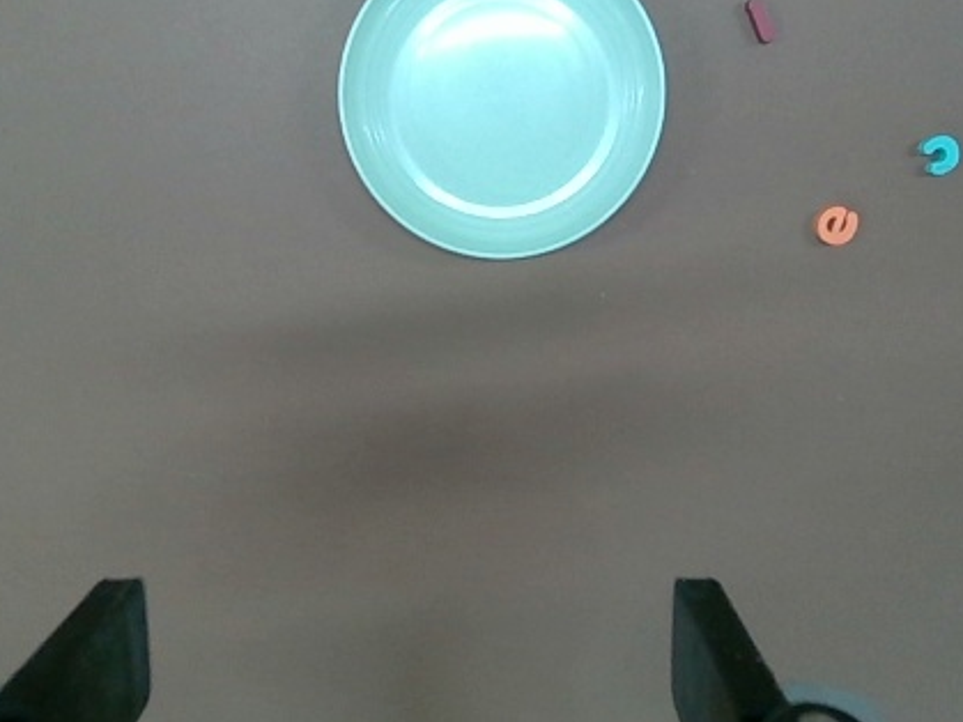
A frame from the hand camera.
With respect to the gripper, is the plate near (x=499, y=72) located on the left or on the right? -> right
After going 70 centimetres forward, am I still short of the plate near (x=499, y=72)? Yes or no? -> no
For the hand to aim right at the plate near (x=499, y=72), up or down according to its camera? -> up
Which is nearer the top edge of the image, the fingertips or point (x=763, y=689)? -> the fingertips
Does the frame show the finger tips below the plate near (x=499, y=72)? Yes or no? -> yes
